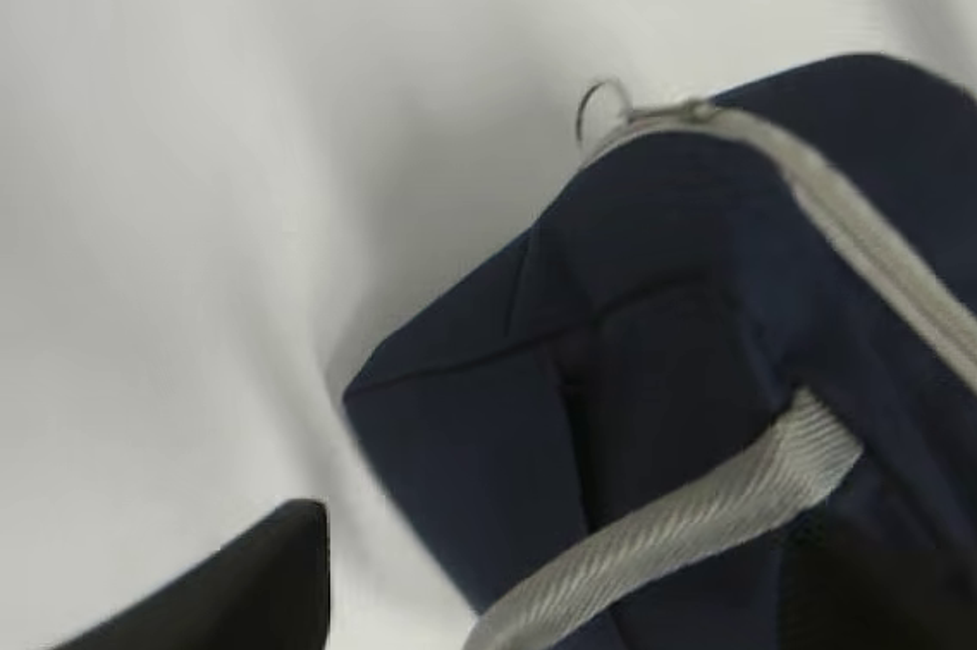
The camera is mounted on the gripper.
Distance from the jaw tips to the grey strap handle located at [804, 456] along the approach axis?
2.2 in
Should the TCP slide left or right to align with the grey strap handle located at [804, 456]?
right
